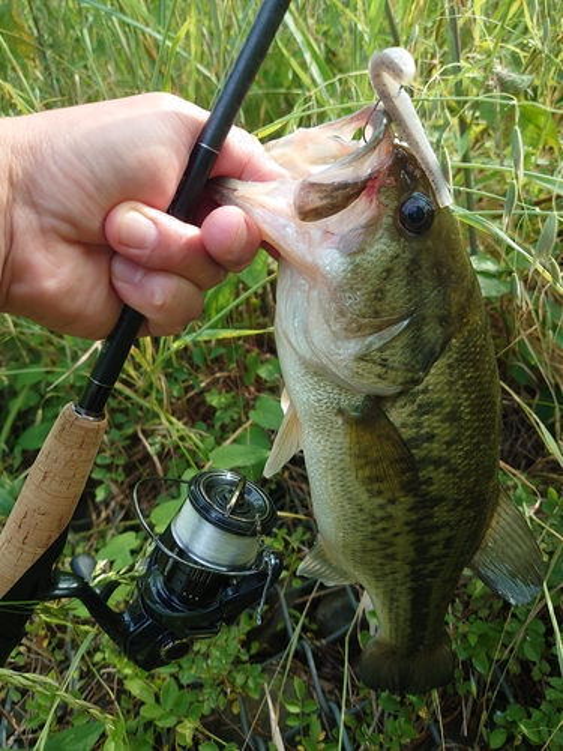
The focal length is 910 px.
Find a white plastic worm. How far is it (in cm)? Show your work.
Location: (404, 111)
Endpoints: (382, 51), (445, 205)
Span in pixels = sqrt((445 - 382)^2 + (205 - 51)^2) = 166 px
Physical span ≈ 8.0 cm
Depth = focal length * physical span / span in pixels = 910 * 8.0 / 166 = 43.9 cm
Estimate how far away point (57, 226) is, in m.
0.546
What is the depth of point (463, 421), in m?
0.540
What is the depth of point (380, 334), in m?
0.528
